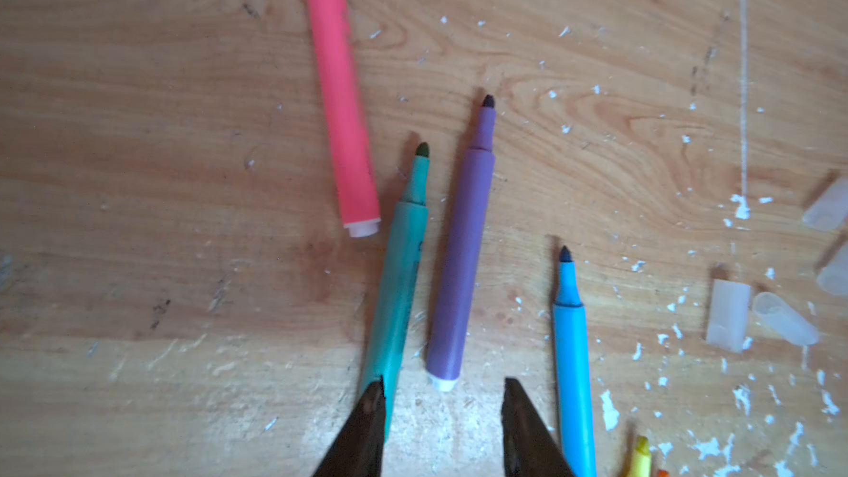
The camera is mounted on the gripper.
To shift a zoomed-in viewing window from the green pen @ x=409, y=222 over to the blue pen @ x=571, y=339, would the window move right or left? Right.
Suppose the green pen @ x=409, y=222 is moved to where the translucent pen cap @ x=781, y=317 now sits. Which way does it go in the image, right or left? Right.
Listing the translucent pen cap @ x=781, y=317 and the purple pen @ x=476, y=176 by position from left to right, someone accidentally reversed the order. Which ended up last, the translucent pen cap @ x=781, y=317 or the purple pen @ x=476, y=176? The purple pen.
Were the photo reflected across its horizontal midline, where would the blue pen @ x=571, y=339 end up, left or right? Right.
